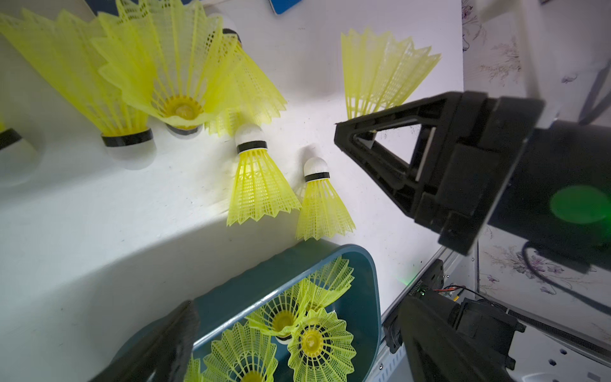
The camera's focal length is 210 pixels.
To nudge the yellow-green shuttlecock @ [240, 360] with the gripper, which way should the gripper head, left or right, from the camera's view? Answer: left
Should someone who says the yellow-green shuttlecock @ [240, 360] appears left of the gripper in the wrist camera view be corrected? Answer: no
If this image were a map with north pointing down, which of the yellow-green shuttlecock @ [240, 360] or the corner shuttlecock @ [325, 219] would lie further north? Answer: the yellow-green shuttlecock
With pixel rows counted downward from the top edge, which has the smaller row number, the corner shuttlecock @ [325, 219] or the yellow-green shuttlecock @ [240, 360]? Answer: the corner shuttlecock
